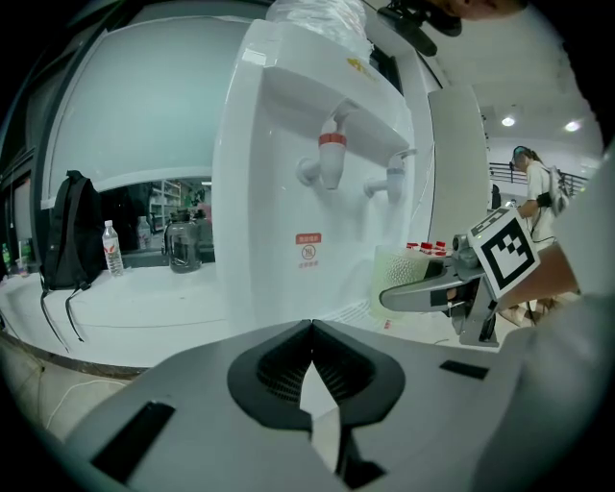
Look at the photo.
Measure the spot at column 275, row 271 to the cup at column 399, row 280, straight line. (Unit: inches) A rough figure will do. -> 6
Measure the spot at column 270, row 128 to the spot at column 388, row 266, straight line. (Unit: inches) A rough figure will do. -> 8
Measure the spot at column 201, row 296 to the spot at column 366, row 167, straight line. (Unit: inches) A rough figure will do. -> 20
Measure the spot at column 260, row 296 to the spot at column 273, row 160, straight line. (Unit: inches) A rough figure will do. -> 6
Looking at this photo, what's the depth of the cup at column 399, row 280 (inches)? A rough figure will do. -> 7
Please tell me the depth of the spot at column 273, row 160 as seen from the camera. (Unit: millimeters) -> 128
